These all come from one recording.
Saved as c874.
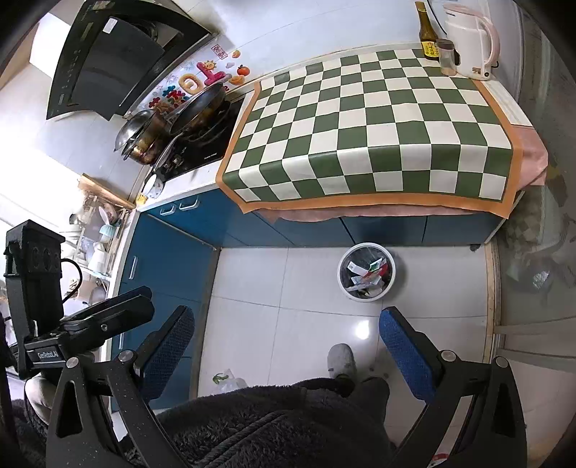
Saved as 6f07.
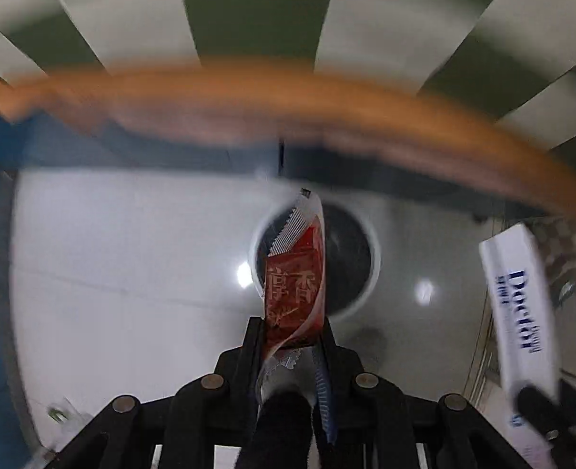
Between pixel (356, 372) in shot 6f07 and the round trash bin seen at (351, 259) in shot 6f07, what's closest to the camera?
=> pixel (356, 372) in shot 6f07
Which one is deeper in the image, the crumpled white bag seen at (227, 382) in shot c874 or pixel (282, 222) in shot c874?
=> the crumpled white bag seen at (227, 382) in shot c874
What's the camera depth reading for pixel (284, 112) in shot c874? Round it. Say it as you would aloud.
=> sixty-five centimetres
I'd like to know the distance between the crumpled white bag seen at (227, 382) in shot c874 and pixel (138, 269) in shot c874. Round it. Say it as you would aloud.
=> ninety-three centimetres
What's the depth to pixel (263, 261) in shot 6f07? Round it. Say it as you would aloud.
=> fifty-seven centimetres
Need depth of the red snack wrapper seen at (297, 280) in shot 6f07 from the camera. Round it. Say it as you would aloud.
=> twelve centimetres
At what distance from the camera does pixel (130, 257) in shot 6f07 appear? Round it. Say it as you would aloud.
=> seventy-nine centimetres
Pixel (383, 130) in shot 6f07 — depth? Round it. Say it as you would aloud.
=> twenty-one centimetres
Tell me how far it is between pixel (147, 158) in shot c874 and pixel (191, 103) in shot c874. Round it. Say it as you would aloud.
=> thirty-six centimetres
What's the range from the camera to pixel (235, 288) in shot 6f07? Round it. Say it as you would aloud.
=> eighty centimetres
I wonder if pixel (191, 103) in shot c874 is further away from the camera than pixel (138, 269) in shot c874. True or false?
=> false
